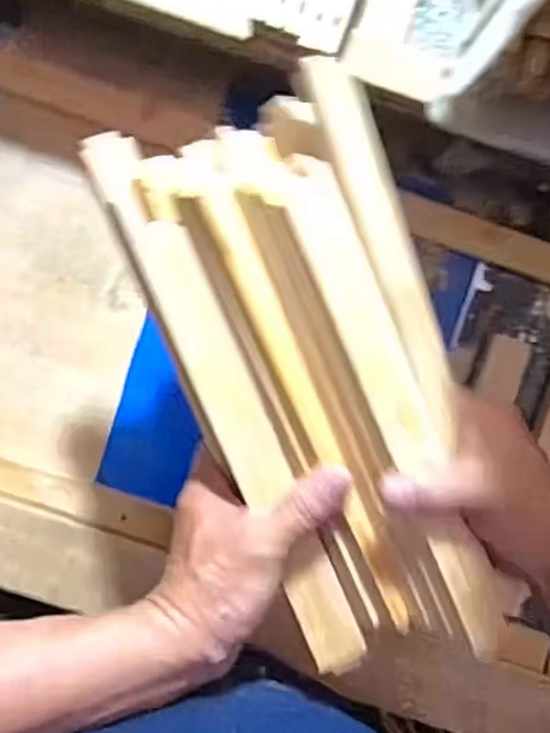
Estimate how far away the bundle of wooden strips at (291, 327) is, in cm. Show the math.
Edges: (279, 100), (482, 657)
Actual size ≈ 30.8 cm
Apparent size = √((482 - 279)² + (657 - 100)²) = 593 px
Focal length ≈ 770 px
Depth = focal length × actual size / apparent size = 770 × 30.8 / 593 = 40.0 cm
